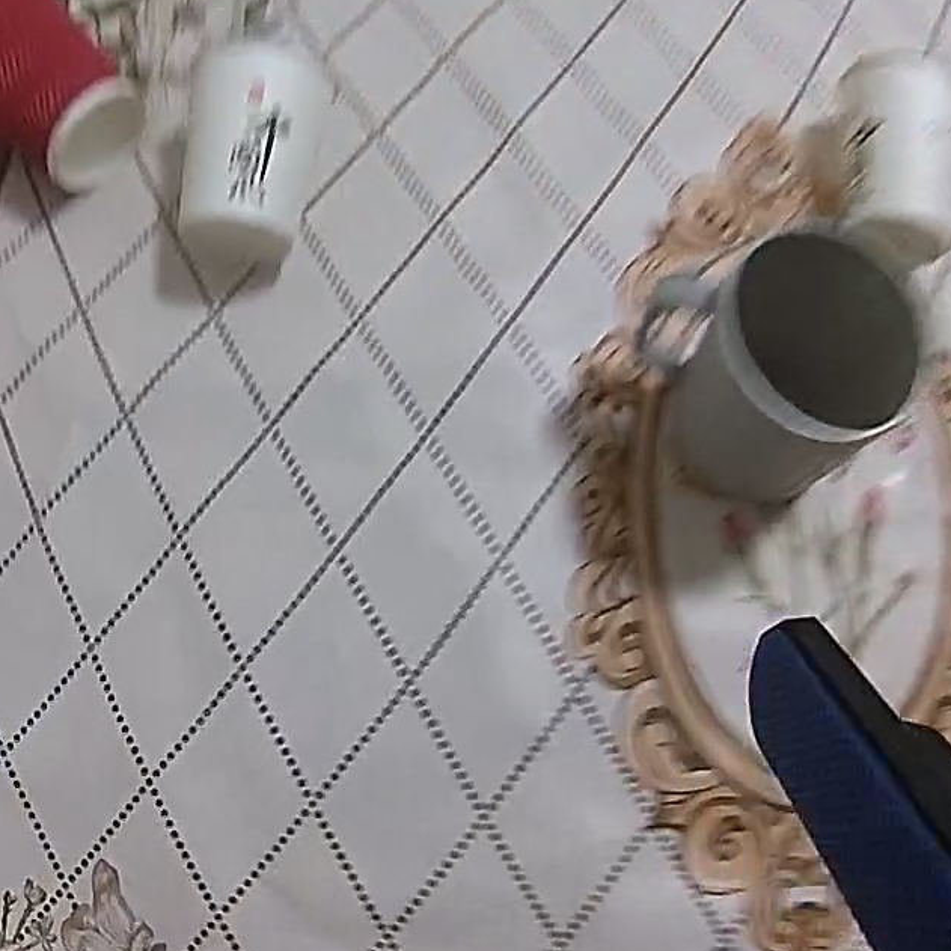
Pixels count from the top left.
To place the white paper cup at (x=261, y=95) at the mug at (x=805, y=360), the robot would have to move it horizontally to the right in the image.
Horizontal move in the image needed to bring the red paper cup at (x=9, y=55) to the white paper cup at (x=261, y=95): right.
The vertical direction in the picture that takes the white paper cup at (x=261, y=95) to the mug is down.
